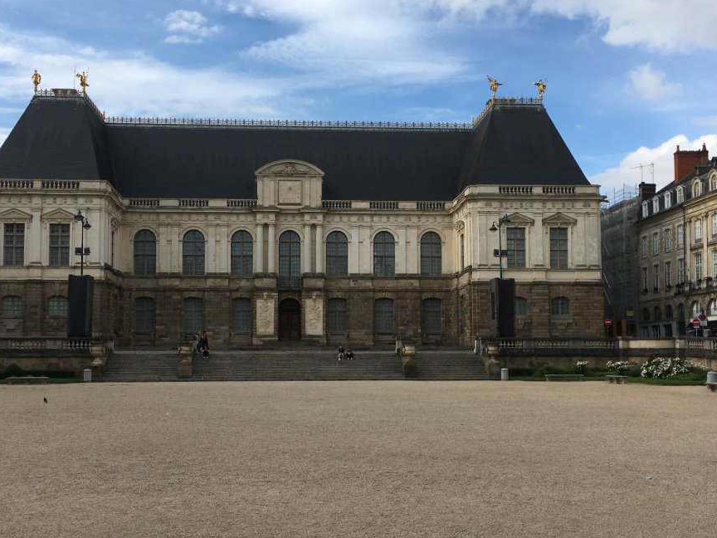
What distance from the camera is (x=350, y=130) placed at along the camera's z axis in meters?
54.9

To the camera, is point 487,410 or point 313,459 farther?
point 487,410

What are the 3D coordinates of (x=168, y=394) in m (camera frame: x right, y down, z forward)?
(-5.92, 3.91, 24.63)

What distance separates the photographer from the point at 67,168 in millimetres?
46108

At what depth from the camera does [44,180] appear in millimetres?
45502

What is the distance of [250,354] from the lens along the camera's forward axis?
127 feet

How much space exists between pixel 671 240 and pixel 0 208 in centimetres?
4321

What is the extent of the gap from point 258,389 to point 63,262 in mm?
23129

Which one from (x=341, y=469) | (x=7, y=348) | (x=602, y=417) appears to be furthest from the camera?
(x=7, y=348)

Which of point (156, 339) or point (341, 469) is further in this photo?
point (156, 339)

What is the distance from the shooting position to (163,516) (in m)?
8.31

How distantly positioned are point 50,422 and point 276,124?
1589 inches

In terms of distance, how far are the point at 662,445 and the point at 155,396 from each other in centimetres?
1540

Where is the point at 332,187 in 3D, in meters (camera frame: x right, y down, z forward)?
(-1.71, -5.28, 52.18)

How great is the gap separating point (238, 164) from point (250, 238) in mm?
5599

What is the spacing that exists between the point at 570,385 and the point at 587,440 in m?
16.3

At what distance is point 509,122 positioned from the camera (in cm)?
5121

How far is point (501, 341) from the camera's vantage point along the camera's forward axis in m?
38.1

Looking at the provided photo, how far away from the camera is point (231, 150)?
53.1 m

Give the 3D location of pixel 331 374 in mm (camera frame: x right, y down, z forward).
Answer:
(-1192, 4631, 35237)

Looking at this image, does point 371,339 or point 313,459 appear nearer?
point 313,459

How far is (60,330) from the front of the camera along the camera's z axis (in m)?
44.8

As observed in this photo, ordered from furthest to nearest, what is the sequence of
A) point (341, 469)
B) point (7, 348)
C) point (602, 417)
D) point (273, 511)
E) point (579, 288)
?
1. point (579, 288)
2. point (7, 348)
3. point (602, 417)
4. point (341, 469)
5. point (273, 511)
